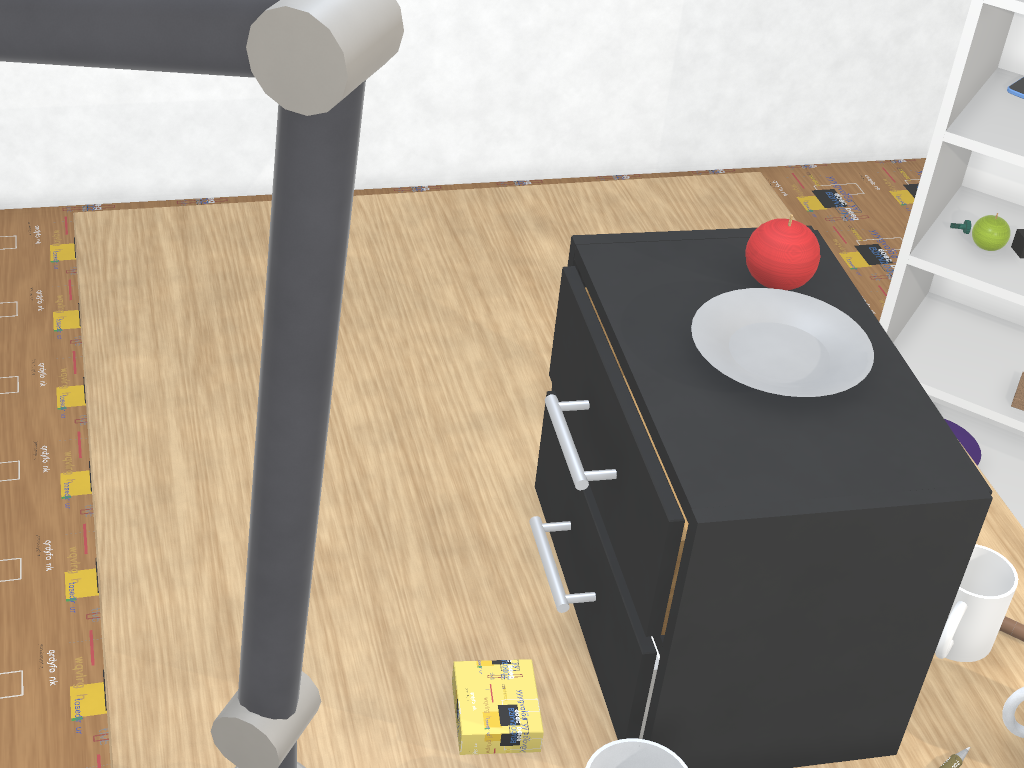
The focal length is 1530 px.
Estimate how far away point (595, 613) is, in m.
1.305
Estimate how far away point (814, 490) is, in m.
1.105
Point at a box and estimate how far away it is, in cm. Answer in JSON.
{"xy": [496, 707], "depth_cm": 126.4}
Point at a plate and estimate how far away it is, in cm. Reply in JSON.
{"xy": [782, 342], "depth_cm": 124.1}
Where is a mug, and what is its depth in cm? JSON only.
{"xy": [978, 612], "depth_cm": 134.7}
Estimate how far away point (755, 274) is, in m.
1.292
